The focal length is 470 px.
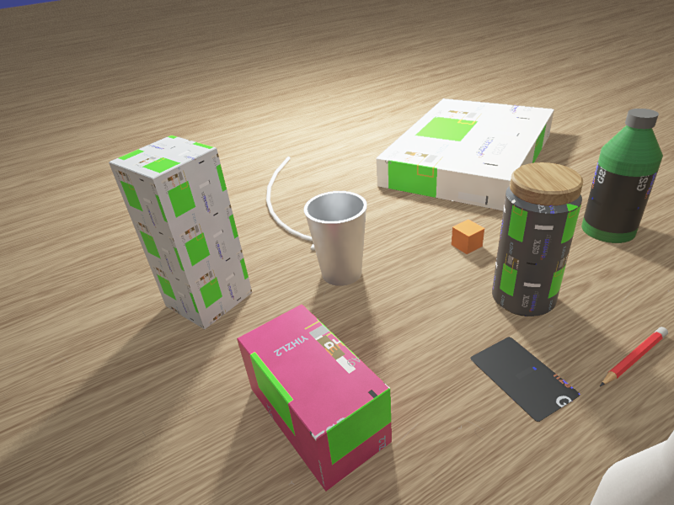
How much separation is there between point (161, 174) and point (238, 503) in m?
0.285

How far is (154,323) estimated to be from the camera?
54.6 cm

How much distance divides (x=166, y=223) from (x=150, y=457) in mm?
210

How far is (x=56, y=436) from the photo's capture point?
43.2 centimetres

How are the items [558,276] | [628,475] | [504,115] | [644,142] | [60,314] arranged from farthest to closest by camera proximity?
[504,115] > [60,314] > [644,142] > [558,276] > [628,475]

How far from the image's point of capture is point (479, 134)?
30.89 inches

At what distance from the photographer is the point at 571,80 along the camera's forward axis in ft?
3.690

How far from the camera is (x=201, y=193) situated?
1.538ft

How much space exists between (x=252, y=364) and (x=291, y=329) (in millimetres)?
45

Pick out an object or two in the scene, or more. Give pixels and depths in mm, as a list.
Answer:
- jar (536, 237): 442 mm
- card (525, 378): 440 mm
- cup (338, 236): 521 mm
- bottle (623, 180): 549 mm

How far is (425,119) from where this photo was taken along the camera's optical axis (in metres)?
0.858

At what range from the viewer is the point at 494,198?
0.676 m

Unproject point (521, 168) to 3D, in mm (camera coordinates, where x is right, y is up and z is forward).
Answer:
(179, 81, 455)

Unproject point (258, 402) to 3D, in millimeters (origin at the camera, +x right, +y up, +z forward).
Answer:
(-74, -142, 444)

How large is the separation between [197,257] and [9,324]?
27.3 centimetres

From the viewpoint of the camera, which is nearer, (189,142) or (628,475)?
(628,475)

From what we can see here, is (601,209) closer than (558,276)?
No

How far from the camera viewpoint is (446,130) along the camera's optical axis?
808 millimetres
